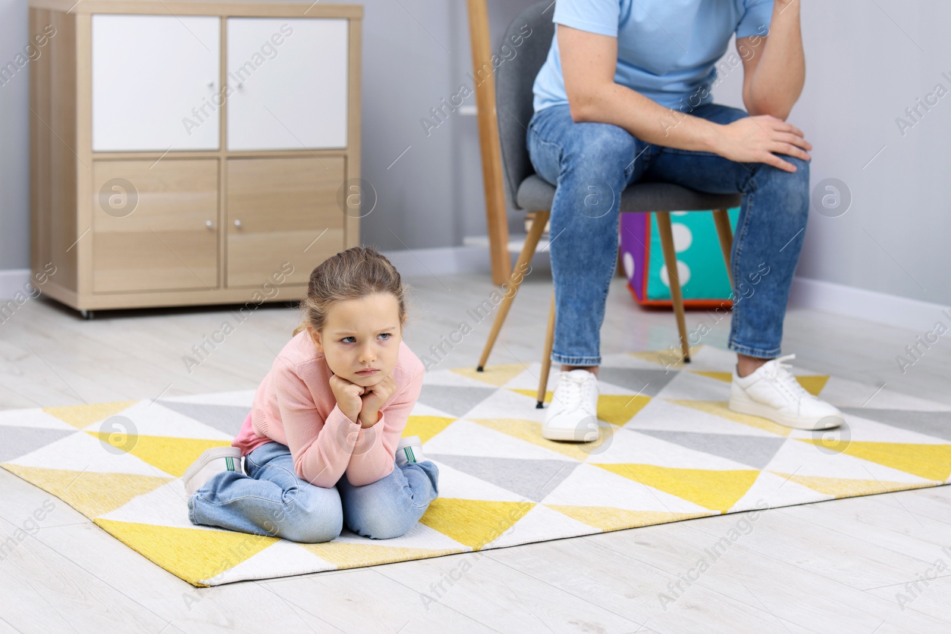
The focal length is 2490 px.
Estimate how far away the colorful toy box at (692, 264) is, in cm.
704.1
